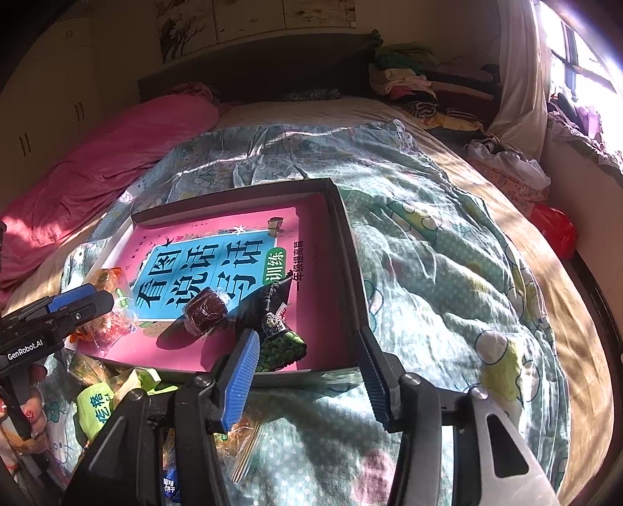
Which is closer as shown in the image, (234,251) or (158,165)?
(234,251)

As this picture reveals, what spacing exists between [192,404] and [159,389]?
3.35 inches

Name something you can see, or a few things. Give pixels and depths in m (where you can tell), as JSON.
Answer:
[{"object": "green label", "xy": [275, 266], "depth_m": 0.218}, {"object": "pink book cover", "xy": [234, 257], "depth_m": 0.231}, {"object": "green snack packet", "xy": [95, 409]}]

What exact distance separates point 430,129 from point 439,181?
1.179 m

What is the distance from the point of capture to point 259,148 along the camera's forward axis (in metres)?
0.478

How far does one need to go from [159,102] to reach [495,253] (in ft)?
3.424

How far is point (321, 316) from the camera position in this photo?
175mm

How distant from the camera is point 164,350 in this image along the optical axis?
16.2 cm

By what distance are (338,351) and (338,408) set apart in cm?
4.0

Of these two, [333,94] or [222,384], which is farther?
[333,94]

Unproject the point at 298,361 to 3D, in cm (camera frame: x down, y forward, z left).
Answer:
(5.9, 15.0, 0.7)

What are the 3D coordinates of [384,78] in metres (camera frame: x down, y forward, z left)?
(-1.264, 1.118, -0.493)

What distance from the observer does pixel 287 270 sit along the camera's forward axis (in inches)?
8.33

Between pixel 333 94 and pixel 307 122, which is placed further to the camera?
pixel 333 94

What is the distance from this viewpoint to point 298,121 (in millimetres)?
728

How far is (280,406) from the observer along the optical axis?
13.6 centimetres

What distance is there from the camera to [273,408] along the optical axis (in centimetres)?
13.6

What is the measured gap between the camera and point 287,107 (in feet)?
3.594
